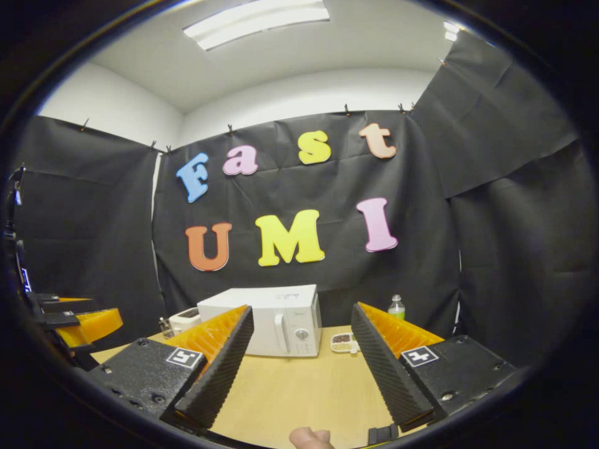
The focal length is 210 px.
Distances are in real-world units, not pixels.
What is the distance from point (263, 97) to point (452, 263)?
7.395 feet

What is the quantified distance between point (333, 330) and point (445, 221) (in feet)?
2.755

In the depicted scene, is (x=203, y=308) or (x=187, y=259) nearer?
(x=203, y=308)

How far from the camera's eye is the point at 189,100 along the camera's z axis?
1.848 metres

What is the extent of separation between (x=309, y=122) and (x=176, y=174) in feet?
3.417

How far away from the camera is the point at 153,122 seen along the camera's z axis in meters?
1.557

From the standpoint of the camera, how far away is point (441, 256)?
83.4 centimetres

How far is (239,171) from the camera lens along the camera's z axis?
3.882 feet

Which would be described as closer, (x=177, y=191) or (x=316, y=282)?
(x=316, y=282)

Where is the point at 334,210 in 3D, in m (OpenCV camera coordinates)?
(0.186, -0.086, 1.058)

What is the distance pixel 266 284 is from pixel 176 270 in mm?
637

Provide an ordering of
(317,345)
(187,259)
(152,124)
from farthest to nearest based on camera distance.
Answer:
1. (152,124)
2. (187,259)
3. (317,345)

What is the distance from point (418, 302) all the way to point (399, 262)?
288 millimetres

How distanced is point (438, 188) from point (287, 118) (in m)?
1.093

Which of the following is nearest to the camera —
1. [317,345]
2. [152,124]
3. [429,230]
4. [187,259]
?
[317,345]

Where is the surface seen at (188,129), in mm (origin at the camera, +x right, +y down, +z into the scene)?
(-1293, -1282, 1833)

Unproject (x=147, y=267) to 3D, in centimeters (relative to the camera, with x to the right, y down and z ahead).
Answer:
(-104.7, 33.5, 105.3)

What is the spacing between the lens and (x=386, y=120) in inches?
41.46

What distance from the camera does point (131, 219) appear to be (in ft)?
3.317

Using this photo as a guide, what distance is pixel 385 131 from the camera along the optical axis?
3.395 ft

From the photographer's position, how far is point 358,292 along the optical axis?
3.101 ft

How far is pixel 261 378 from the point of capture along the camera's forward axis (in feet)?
1.431

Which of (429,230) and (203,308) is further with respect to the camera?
(429,230)
